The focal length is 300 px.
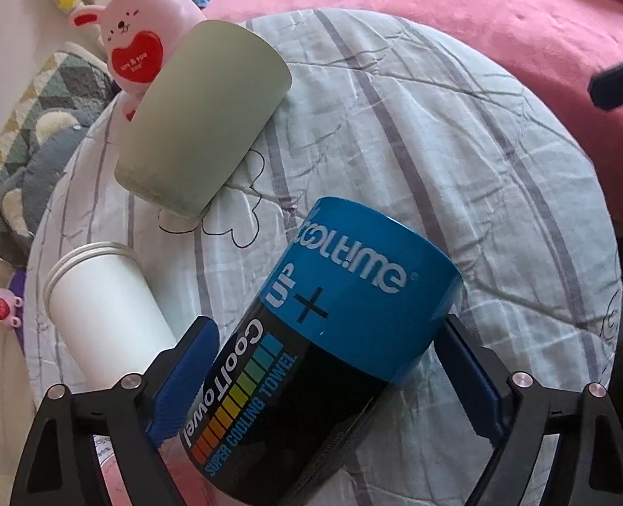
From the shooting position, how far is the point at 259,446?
0.08 metres

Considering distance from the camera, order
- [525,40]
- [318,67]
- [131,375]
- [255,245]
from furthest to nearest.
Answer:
[525,40]
[318,67]
[255,245]
[131,375]

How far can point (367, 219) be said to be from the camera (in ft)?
0.28

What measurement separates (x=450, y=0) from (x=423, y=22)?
11.3 cm

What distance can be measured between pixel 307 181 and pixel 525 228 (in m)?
0.12

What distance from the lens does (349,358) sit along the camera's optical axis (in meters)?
0.08

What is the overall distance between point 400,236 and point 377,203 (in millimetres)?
62

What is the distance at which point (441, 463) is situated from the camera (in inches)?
3.94

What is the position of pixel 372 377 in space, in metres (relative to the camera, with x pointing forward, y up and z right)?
(0.082, -0.037, 0.018)

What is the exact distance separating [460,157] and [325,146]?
0.07 m

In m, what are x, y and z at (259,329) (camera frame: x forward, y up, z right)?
(0.091, -0.024, -0.016)

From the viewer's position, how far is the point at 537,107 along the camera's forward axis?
0.13m

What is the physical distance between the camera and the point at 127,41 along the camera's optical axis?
0.558 feet

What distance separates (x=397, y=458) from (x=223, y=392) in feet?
0.27

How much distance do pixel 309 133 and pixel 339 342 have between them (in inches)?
5.02

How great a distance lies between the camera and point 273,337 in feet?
0.28

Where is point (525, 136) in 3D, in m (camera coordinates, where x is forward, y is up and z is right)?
(0.125, 0.063, 0.119)

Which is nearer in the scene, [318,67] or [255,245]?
[255,245]

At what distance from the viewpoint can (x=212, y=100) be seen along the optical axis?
131 millimetres

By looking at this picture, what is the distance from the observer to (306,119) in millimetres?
170

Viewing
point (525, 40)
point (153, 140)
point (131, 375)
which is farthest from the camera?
point (525, 40)

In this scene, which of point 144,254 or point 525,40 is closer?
point 144,254
